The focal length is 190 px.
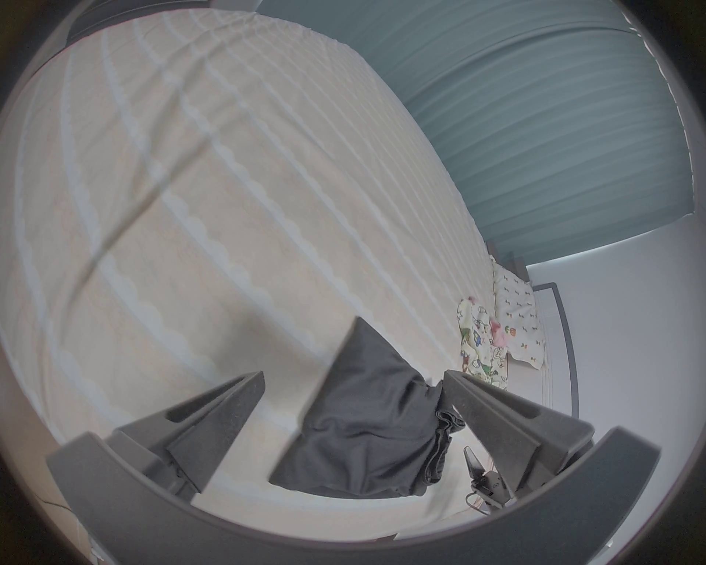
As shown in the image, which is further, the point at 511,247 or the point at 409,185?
the point at 511,247

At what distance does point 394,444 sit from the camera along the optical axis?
20.4 cm

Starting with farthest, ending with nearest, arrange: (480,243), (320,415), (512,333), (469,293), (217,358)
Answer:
(480,243) → (512,333) → (469,293) → (320,415) → (217,358)

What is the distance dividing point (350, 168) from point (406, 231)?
16.3 centimetres

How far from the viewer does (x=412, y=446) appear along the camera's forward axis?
0.219 m

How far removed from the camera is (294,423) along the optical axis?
154mm

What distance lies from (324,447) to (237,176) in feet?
0.945

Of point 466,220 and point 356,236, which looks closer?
point 356,236

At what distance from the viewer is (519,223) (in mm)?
1190

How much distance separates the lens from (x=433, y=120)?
0.985 meters

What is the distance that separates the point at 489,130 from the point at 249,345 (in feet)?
5.263

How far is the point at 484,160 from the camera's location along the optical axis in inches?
40.16

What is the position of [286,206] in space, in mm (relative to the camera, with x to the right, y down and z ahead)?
(-74, -86, 201)

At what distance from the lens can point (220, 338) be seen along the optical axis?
13.4 centimetres

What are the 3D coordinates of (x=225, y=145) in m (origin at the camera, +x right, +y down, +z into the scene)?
(-0.140, -0.152, 0.159)

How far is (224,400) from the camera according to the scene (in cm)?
5.6

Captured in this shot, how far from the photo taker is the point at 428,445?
244mm

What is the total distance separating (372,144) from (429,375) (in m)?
0.506

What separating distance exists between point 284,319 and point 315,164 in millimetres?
215

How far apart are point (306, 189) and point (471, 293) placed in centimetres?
65.4

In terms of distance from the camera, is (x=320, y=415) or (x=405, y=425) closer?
(x=320, y=415)

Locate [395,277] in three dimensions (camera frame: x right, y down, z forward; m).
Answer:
(0.072, -0.009, 0.312)

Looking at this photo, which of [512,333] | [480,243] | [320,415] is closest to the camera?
[320,415]
